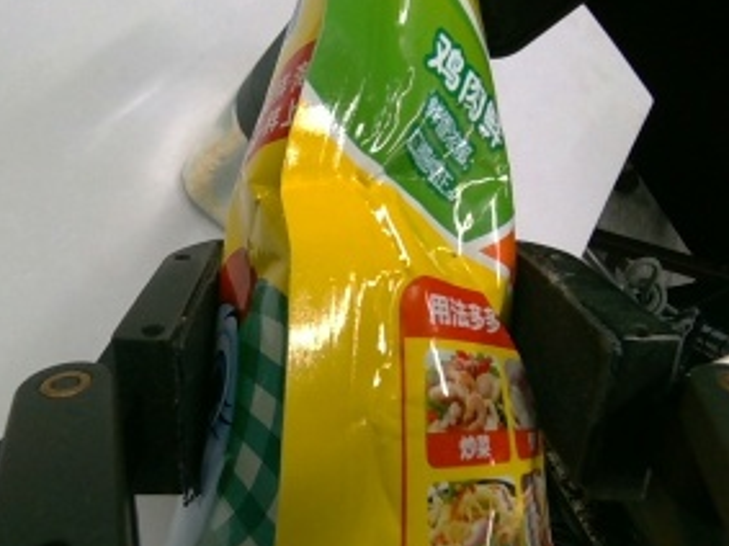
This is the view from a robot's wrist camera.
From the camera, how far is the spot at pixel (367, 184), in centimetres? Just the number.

8.4

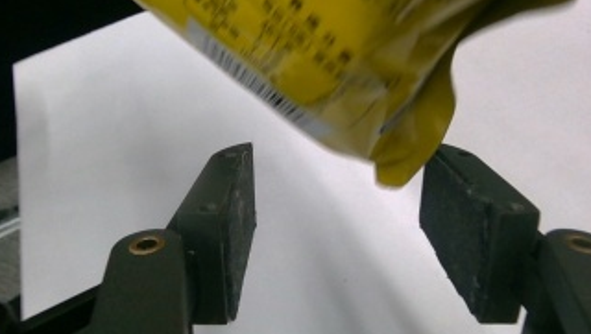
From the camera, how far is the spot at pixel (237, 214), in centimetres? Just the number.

8.5

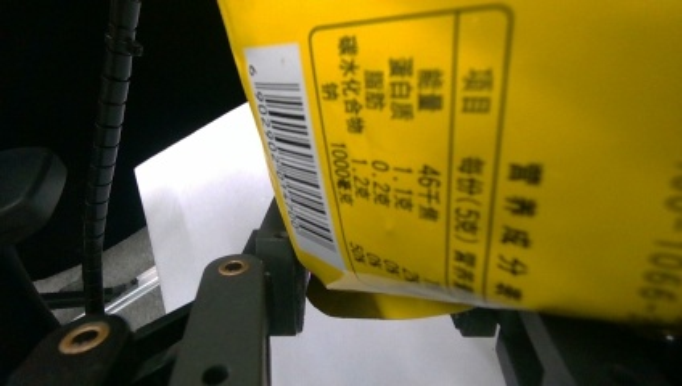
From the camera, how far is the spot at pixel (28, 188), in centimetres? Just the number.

17.0

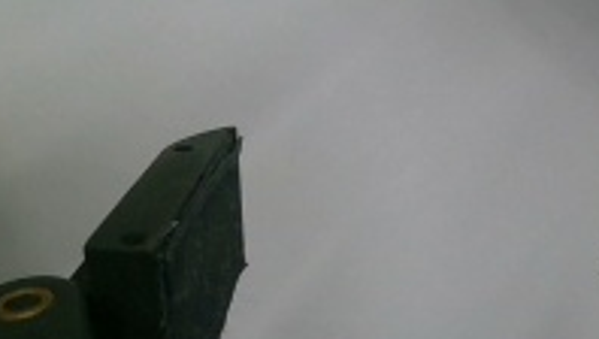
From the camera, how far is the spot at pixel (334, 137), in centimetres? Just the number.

19.6

